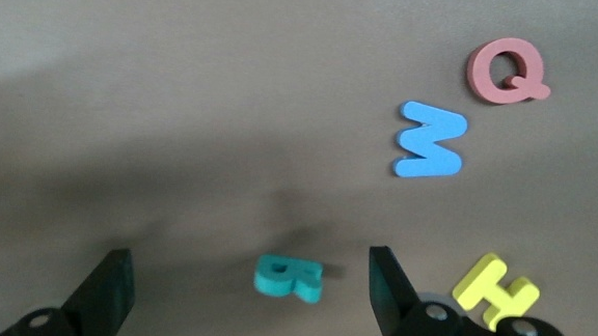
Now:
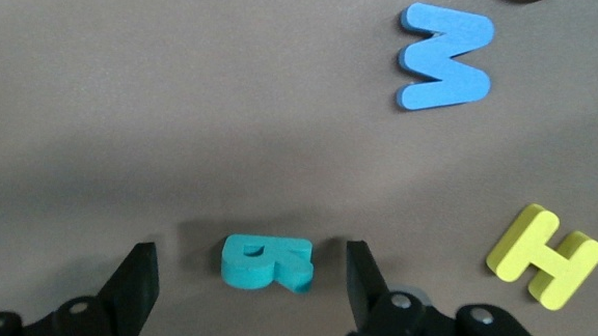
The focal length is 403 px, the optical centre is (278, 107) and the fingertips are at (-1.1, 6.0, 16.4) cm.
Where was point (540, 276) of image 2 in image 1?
[491, 307]
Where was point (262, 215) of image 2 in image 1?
[286, 241]
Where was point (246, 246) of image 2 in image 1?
[274, 263]
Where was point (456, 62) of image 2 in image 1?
[437, 146]
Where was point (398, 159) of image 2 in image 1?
[390, 210]
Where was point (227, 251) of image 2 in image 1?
[260, 266]
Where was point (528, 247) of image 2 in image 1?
[483, 285]
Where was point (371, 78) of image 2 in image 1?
[374, 150]
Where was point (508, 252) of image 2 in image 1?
[467, 287]
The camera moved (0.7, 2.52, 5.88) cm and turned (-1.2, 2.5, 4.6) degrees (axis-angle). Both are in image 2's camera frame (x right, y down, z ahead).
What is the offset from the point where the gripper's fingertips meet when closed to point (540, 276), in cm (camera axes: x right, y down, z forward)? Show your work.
In image 1: (491, 307)
Lens distortion: small
With the camera's turn undone = (491, 307) rotated by (1.2, -2.5, -4.6) degrees = (482, 276)
Parallax in x = 482 − 540 = -58 px
Pixels from centre = 482 − 278 = 204 px
Depth = (focal length × move right − pixels from centre × move ahead) / parallax = (403 × 0.7 − 204 × 5.88) / (-58) = (282.1 − 1199.52) / (-58) = -917.42 / (-58) = 15.8 cm
Right of the camera = (x − centre x) × depth / focal length = (540 − 278) × 15.8 / 403 = 10.3 cm
Down from the camera = (y − centre y) × depth / focal length = (276 − 107) × 15.8 / 403 = 6.6 cm
From the fingertips = (right, down, depth) − fingertips = (10.3, 6.6, 15.8) − (-1.1, 6.0, 16.4) = (11.4, 0.6, -0.6) cm
Between the fingers? no
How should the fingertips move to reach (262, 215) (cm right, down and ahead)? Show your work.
In image 1: (286, 241)
Lens distortion: small
With the camera's turn undone = (286, 241) rotated by (1.2, -2.5, -4.6) degrees = (279, 231)
Parallax in x = 279 − 262 = 17 px
Pixels from centre = 279 − 278 = 1 px
Depth = (focal length × move right − pixels from centre × move ahead) / parallax = (403 × 0.7 − 1 × 5.88) / 17 = (282.1 − 5.88) / 17 = 276.22 / 17 = 16.2 cm
Right of the camera = (x − centre x) × depth / focal length = (262 − 278) × 16.2 / 403 = -0.6 cm
Down from the camera = (y − centre y) × depth / focal length = (215 − 107) × 16.2 / 403 = 4.3 cm
From the fingertips = (right, down, depth) − fingertips = (-0.6, 4.3, 16.2) − (-1.1, 6.0, 16.4) = (0.5, -1.7, -0.2) cm
Between the fingers? maybe
